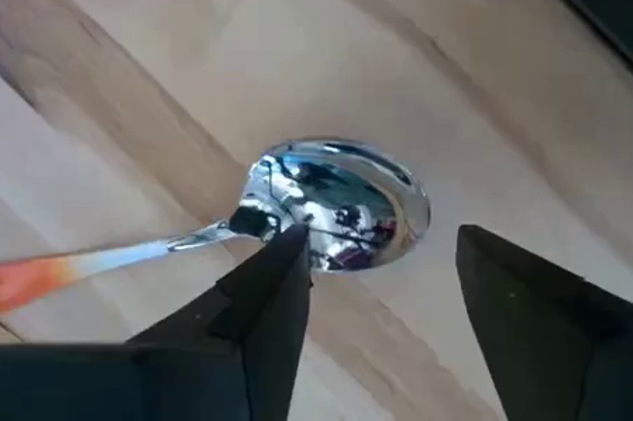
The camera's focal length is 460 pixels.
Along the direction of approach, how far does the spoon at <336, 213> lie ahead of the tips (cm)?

2

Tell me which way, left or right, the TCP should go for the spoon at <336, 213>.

left

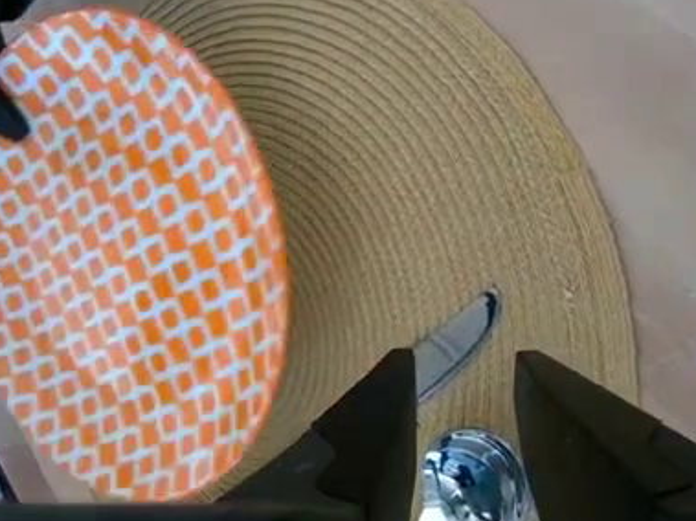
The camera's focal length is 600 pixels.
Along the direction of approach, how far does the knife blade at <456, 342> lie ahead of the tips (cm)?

11

